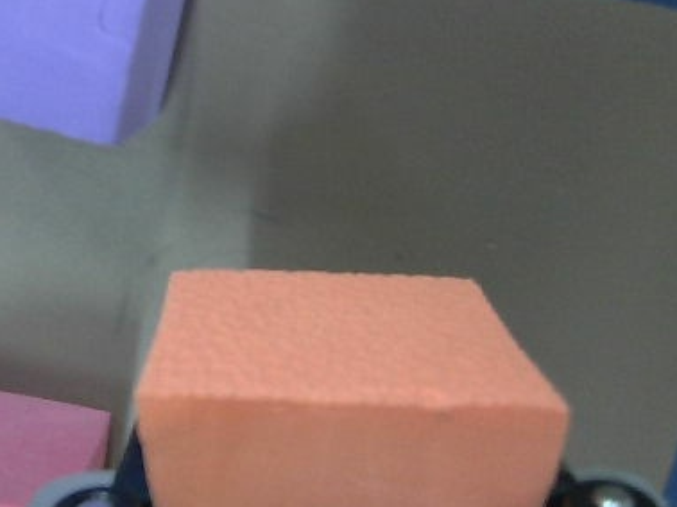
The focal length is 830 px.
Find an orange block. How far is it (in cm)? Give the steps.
Pixel: (351, 434)
Endpoints: (147, 462), (557, 462)
Span in pixels = 557 - 147 = 410 px
True span ~ 5.5 cm
Depth = focal length * true span / span in pixels = 830 * 5.5 / 410 = 11.1 cm
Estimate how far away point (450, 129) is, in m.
0.233
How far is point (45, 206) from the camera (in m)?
0.240
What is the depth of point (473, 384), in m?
0.114
